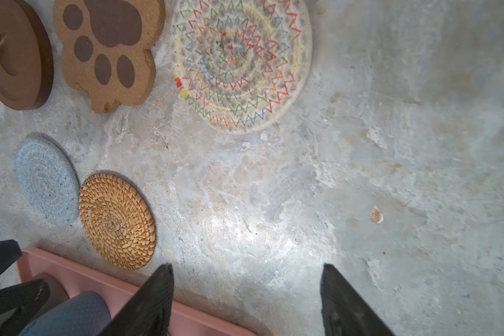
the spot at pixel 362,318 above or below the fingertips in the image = Below.
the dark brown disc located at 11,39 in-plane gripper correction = 23.3 cm to the left / 7.5 cm up.
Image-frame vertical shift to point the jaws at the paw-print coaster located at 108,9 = Up.
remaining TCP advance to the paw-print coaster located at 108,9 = 15.6 cm.
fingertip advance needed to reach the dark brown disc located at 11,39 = 19.9 cm.
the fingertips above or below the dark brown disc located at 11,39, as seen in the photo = Below.
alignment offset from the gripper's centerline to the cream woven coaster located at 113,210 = 13.3 cm to the left / 7.8 cm down.
